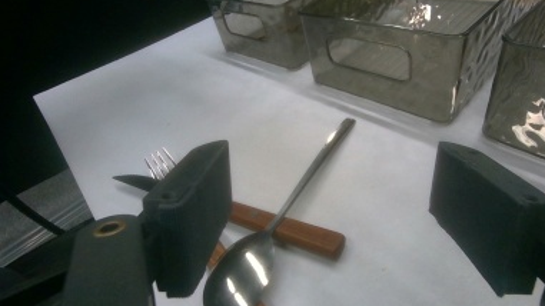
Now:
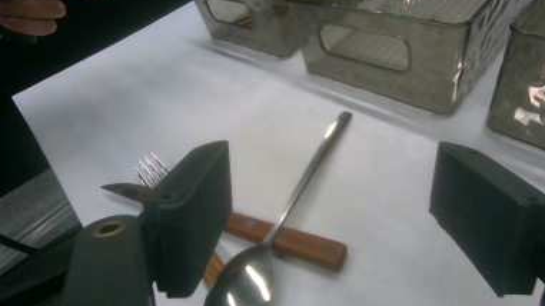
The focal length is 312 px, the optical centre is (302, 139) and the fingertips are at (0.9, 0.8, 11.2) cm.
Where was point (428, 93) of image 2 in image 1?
[428, 103]
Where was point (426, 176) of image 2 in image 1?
[425, 178]
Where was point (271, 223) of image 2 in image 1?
[273, 214]
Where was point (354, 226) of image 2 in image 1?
[352, 219]
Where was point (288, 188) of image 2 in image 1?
[290, 185]
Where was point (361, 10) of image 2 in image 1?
[367, 23]
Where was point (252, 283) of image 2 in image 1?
[251, 269]
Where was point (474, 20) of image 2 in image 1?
[470, 32]
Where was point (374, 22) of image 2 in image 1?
[378, 34]
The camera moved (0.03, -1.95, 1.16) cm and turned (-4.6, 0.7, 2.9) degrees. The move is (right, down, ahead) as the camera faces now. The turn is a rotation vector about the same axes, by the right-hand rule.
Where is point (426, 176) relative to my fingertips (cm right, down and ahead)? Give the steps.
Same point in image 1: (425, 178)
Lens distortion: small
Without the rotation = (425, 178) rotated by (4.6, -0.7, -2.9) degrees = (421, 147)
Shift in y = 147 - 176 = -29 px
Pixels from centre = 147 - 139 = 8 px
Depth = (focal length * move down - pixels from centre * move ahead) / shift = (312 * (-1.95) - 8 * 1.16) / (-29) = (-608.4 - 9.28) / (-29) = -617.68 / (-29) = 21.3 cm
Right of the camera = (x - centre x) * depth / focal length = (426 - 302) * 21.3 / 312 = 8.5 cm
Down from the camera = (y - centre y) * depth / focal length = (176 - 139) * 21.3 / 312 = 2.5 cm
From the fingertips = (right, down, depth) - fingertips = (8.5, 2.5, 21.3) - (0.9, 0.8, 11.2) = (7.6, 1.7, 10.1) cm
Would the fingertips close on that exact spot? no
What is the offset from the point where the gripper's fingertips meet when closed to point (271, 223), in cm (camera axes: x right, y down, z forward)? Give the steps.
Same point in image 1: (273, 214)
Lens distortion: small
Without the rotation = (273, 214) rotated by (4.6, -0.7, -2.9) degrees = (273, 189)
Shift in y = 189 - 223 = -34 px
Pixels from centre = 189 - 139 = 50 px
Depth = (focal length * move down - pixels from centre * move ahead) / shift = (312 * (-1.95) - 50 * 1.16) / (-34) = (-608.4 - 58) / (-34) = -666.4 / (-34) = 19.6 cm
Right of the camera = (x - centre x) * depth / focal length = (271 - 302) * 19.6 / 312 = -1.9 cm
Down from the camera = (y - centre y) * depth / focal length = (223 - 139) * 19.6 / 312 = 5.3 cm
From the fingertips = (right, down, depth) - fingertips = (-1.9, 5.3, 19.6) - (0.9, 0.8, 11.2) = (-2.8, 4.5, 8.4) cm
Would the fingertips close on that exact spot? no
